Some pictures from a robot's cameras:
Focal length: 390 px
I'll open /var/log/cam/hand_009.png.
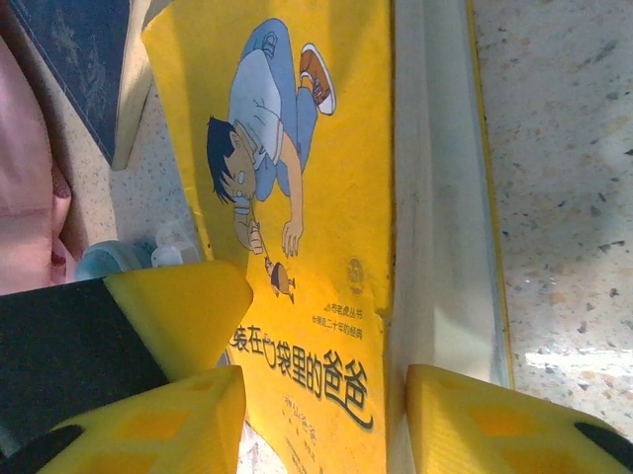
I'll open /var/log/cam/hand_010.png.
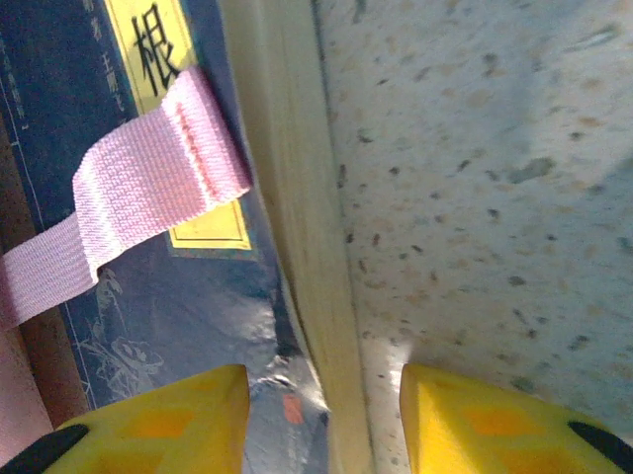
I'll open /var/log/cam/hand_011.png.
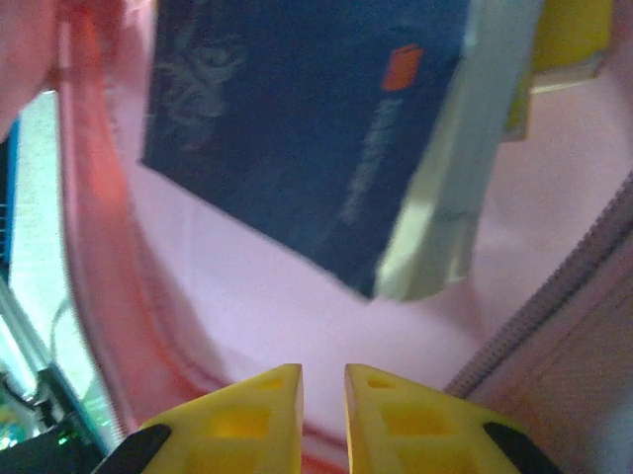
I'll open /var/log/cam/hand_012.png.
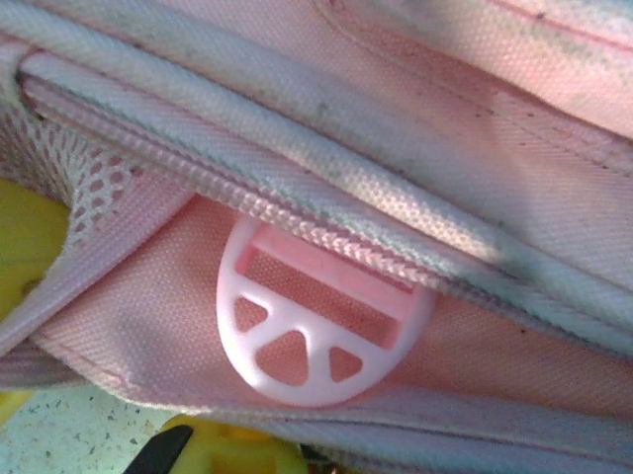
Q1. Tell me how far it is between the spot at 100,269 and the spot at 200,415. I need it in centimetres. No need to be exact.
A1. 3 cm.

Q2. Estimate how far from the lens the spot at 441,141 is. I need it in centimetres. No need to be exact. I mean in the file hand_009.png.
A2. 11 cm.

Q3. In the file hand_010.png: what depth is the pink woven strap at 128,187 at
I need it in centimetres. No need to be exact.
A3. 9 cm.

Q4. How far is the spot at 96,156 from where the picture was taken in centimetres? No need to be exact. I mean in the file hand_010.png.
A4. 9 cm.

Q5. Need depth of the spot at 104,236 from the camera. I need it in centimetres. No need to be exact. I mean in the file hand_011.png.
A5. 22 cm.

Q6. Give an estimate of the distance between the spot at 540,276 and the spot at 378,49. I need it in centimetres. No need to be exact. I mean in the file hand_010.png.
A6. 5 cm.

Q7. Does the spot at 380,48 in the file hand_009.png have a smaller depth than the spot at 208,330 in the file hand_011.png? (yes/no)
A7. Yes.

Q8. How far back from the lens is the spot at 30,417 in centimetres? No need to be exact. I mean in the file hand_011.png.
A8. 44 cm.

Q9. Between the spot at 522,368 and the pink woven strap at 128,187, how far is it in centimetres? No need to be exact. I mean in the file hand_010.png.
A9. 9 cm.

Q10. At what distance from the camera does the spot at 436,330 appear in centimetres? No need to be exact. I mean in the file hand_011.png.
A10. 14 cm.

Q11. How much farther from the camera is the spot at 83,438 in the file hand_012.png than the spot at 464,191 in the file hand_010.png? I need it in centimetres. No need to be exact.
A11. 5 cm.

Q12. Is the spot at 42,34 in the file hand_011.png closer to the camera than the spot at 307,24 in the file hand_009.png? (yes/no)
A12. No.

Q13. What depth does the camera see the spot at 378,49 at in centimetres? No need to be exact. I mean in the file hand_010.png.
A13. 8 cm.

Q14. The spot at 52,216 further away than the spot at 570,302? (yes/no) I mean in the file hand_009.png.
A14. Yes.

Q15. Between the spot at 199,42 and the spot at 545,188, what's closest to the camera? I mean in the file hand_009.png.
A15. The spot at 545,188.

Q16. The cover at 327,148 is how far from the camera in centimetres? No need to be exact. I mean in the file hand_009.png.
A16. 9 cm.

